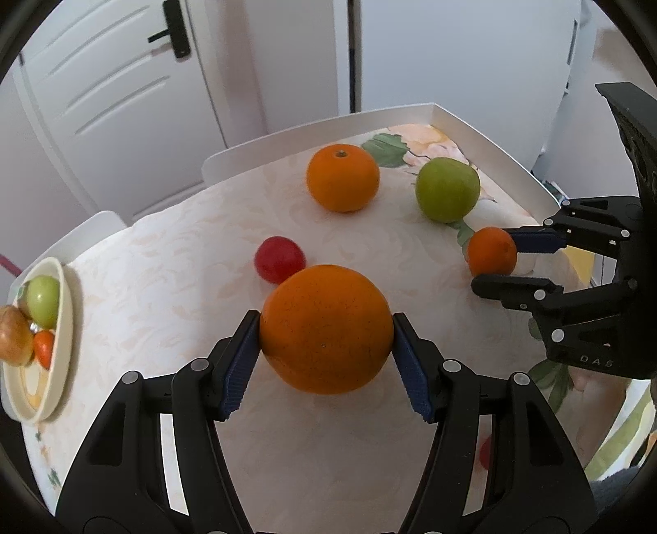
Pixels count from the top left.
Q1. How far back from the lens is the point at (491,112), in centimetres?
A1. It's about 40.5 centimetres away.

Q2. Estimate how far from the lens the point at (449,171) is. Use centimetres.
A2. 15.8 centimetres, roughly.

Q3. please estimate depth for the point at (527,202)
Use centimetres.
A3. Depth: 18.1 centimetres.

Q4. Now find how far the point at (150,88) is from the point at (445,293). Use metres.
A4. 1.120 metres

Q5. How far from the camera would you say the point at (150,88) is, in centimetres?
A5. It's 64.2 centimetres away.

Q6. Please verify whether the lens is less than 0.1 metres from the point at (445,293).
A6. No

